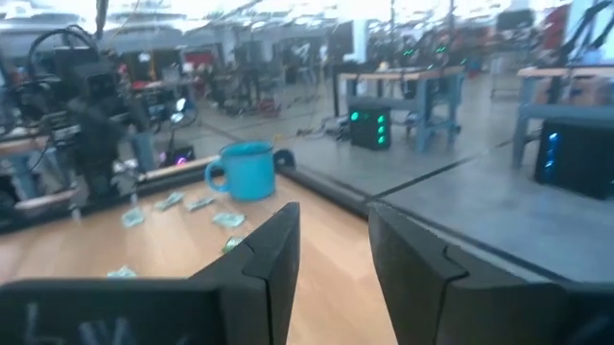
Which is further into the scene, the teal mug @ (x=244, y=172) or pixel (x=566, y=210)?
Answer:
Pixel (x=566, y=210).
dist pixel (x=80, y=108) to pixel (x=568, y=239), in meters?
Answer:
2.360 meters.
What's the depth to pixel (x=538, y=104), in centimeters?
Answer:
264.0 centimeters.
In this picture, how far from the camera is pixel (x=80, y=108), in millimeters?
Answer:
528 millimeters.
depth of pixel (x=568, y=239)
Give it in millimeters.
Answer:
1807 millimeters.
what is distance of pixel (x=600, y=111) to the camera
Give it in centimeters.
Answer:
231.4 centimeters.
